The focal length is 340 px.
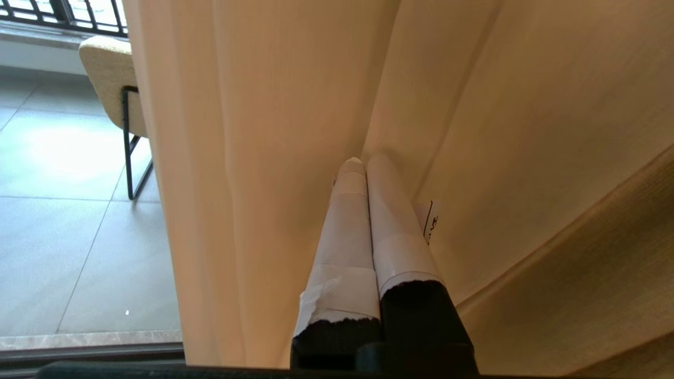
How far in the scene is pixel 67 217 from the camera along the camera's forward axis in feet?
4.684

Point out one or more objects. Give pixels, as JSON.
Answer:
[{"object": "curtains", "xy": [274, 157]}]

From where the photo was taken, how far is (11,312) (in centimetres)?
117.3

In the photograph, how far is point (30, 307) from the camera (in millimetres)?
1194

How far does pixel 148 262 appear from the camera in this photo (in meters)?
1.388

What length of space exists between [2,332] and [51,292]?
162 mm

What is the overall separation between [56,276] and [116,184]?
0.473 meters

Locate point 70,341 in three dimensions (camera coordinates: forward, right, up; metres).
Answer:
(1.153, -0.930, -0.512)

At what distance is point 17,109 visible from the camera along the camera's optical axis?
1712 mm

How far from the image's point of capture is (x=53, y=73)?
1906 mm

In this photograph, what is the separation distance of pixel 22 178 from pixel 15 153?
0.168 m

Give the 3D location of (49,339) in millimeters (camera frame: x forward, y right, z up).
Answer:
(1146, -994, -501)

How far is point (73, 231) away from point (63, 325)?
0.399 m

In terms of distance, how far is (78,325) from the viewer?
46.98 inches

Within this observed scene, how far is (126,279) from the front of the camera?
4.354 ft
